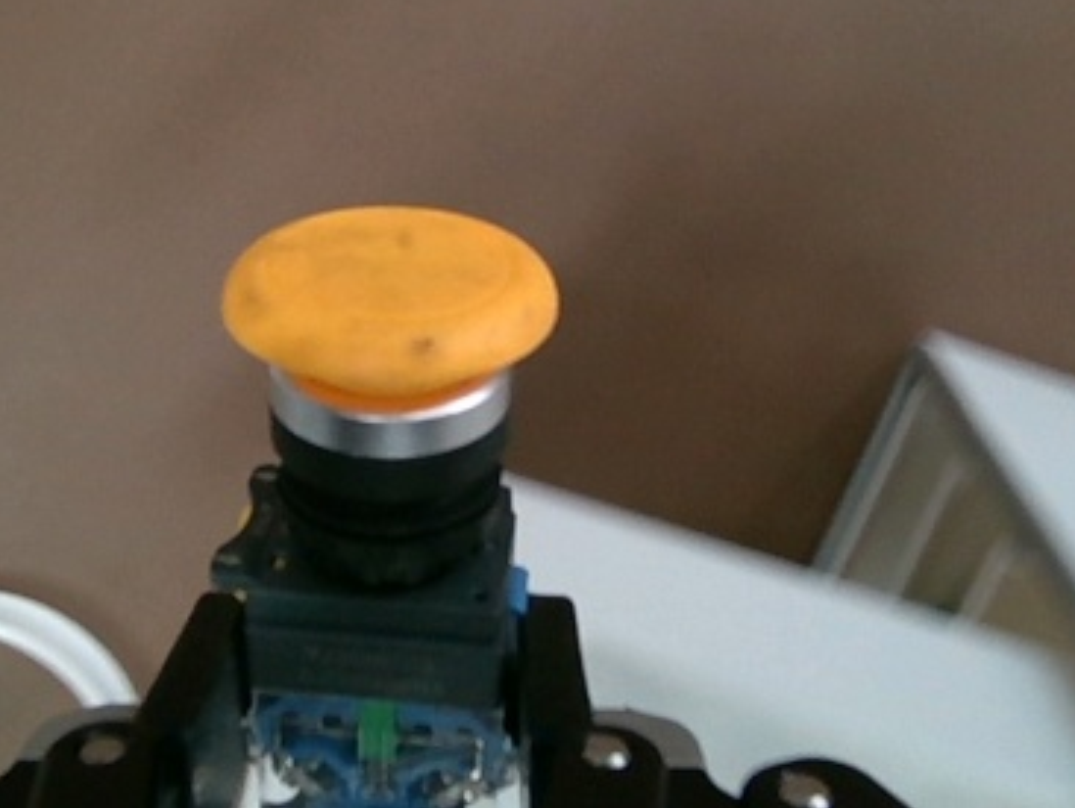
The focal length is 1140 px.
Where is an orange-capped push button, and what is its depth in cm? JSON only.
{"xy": [383, 307], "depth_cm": 13.1}
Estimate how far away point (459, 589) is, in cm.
14.1
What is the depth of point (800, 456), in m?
0.504
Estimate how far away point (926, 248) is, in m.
0.468
